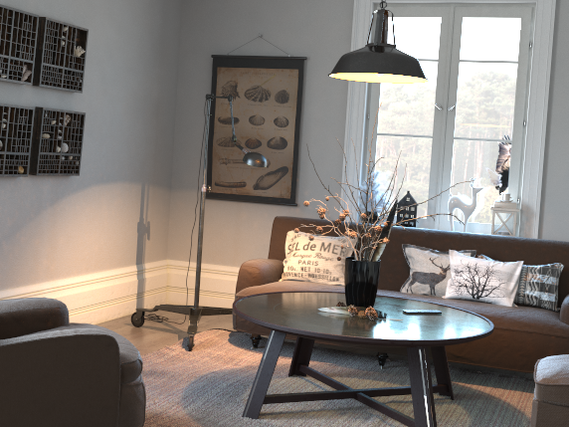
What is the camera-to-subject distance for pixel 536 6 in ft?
20.0

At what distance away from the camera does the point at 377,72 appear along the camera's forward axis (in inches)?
163

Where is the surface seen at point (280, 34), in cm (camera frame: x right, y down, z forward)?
(-3, -138, 676)

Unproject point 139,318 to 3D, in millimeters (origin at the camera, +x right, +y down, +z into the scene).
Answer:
(-1000, 721, 6104)

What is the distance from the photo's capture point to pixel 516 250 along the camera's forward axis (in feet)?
18.5

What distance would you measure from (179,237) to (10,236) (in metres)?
2.05

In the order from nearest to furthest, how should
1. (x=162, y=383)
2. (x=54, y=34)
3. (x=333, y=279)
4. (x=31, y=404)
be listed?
(x=31, y=404)
(x=162, y=383)
(x=54, y=34)
(x=333, y=279)

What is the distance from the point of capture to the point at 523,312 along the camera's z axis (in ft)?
16.8

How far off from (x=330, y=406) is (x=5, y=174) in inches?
88.8

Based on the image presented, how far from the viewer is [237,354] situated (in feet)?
17.7

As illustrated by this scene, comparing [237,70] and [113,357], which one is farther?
[237,70]

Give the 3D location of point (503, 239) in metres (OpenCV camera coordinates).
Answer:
(1.41, 0.17, 5.69)

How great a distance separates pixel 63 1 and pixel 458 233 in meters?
2.94

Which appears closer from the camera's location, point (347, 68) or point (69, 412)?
point (69, 412)

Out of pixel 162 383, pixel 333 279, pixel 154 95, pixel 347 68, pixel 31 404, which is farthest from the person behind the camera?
pixel 154 95

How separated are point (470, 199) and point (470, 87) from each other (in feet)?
2.65

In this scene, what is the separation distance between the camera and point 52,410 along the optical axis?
10.5 feet

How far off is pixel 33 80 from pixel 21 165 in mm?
533

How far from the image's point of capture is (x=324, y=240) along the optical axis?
5897mm

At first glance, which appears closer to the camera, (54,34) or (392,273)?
(54,34)

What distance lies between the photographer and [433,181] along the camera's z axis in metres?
6.45

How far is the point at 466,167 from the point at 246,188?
5.54 ft

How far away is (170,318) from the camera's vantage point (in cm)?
655
